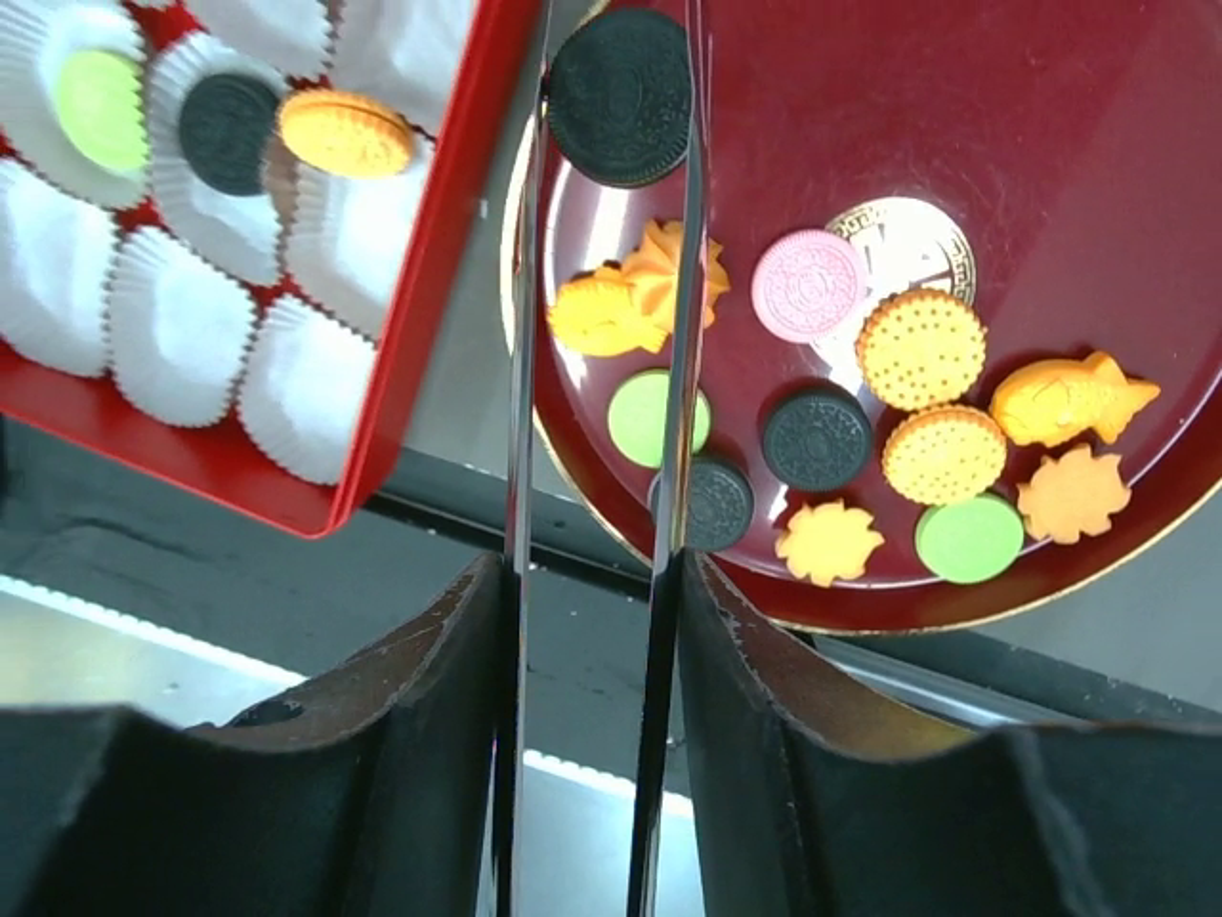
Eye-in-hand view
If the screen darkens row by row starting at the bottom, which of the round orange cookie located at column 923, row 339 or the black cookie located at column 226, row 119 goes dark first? The round orange cookie.
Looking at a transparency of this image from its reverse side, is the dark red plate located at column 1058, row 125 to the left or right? Left.
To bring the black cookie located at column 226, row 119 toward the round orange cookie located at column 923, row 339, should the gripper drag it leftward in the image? No.
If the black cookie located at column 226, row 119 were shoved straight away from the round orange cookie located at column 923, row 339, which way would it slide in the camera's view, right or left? Left.
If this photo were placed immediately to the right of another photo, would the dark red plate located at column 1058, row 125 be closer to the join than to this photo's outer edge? No.
